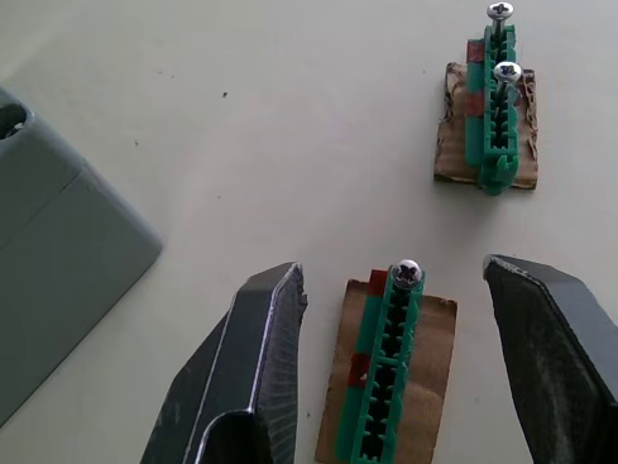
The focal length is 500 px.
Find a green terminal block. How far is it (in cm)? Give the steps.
Location: (383, 352)
Edges: (350, 370), (408, 380)
Apparent size = sqrt((408 - 350)^2 + (380 - 370)^2) = 59 px
Real size ≈ 1.3 cm
Distance from the camera = focal length * real size / apparent size = 500 * 1.3 / 59 = 11.0 cm
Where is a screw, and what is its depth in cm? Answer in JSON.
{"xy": [408, 273], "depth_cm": 10.9}
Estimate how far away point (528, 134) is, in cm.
13.7
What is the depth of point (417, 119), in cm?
14.5
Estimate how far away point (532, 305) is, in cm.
7.8
